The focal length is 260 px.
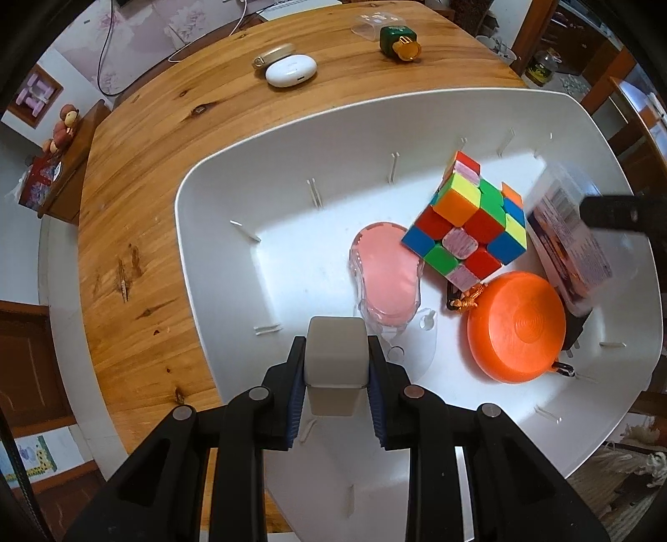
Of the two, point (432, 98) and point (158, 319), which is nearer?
point (432, 98)

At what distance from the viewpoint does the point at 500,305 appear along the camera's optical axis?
129 mm

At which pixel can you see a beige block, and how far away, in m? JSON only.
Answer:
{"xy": [335, 355], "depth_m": 0.095}

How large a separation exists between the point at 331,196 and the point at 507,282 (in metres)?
0.131

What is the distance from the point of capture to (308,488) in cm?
10.7

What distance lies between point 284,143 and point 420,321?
12.6 centimetres

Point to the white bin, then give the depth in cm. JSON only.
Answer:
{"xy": [217, 259], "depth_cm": 12.4}

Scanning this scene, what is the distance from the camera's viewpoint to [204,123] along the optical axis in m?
0.209

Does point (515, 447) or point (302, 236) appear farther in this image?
point (302, 236)

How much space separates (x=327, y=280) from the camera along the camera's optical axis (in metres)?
0.175

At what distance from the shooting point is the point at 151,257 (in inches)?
7.52

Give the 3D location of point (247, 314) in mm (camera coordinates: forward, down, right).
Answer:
(139, 21, -49)

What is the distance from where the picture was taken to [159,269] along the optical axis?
0.189m

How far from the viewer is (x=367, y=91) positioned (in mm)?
200

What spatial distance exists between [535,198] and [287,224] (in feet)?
0.579

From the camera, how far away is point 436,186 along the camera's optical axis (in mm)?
179

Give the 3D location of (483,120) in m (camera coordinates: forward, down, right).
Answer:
(0.129, -0.109, 0.103)

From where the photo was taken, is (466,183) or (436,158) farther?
(436,158)

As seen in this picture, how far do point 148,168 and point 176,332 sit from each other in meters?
0.185
